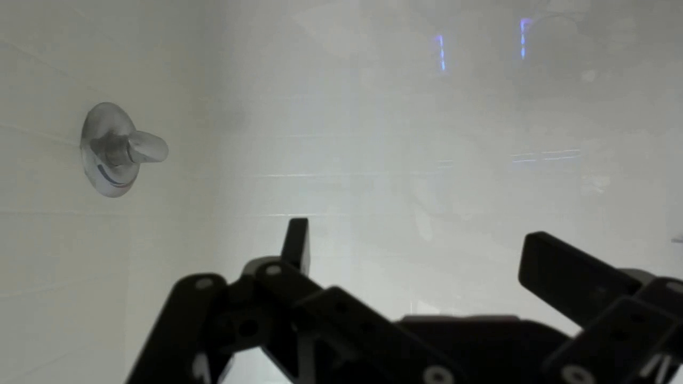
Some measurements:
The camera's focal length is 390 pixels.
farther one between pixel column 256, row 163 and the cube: no cube in view
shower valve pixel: column 109, row 149
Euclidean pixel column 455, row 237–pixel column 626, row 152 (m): 0.457
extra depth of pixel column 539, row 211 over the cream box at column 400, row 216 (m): not in this picture
